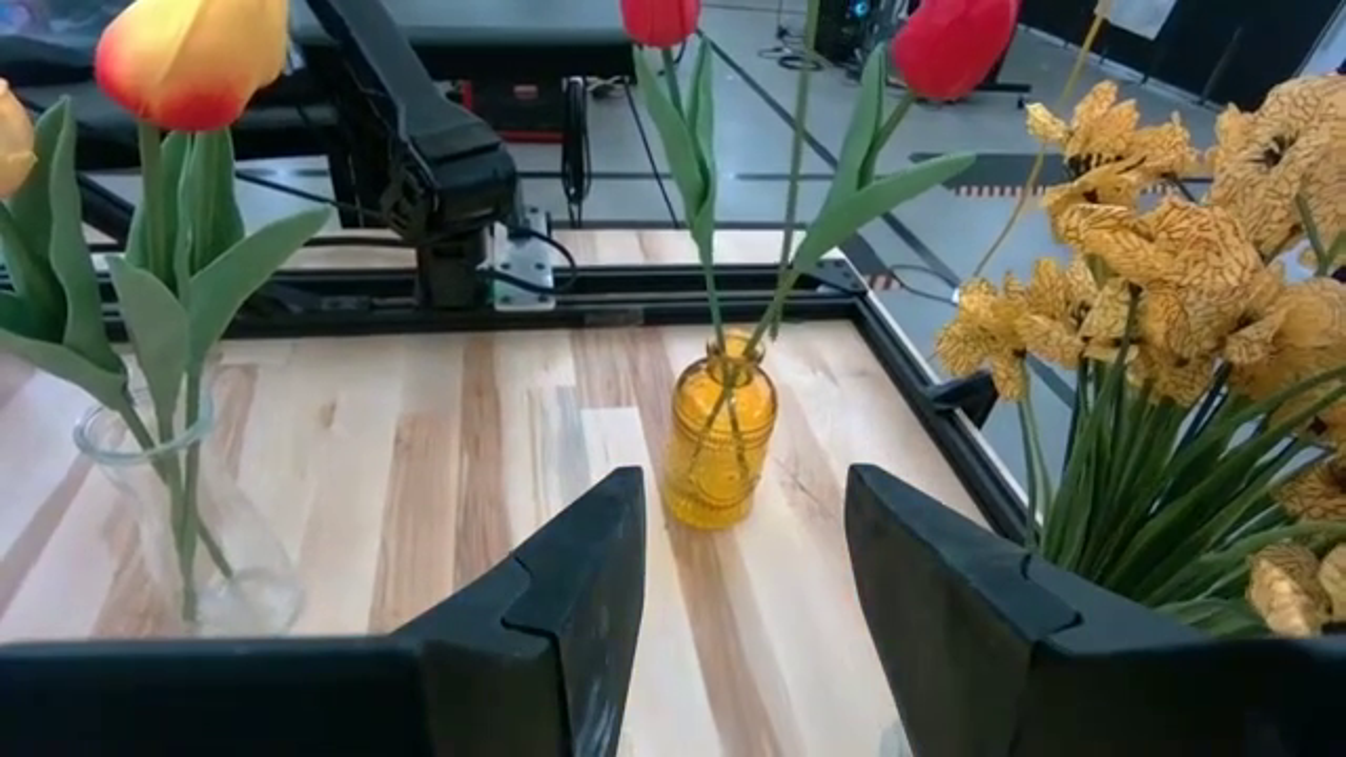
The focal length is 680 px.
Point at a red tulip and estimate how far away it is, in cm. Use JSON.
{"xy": [951, 43], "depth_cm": 24.3}
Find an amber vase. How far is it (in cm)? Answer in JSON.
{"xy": [726, 390], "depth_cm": 40.9}
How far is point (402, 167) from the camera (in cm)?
49.1
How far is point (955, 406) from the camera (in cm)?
55.1
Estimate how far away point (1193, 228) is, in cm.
16.0
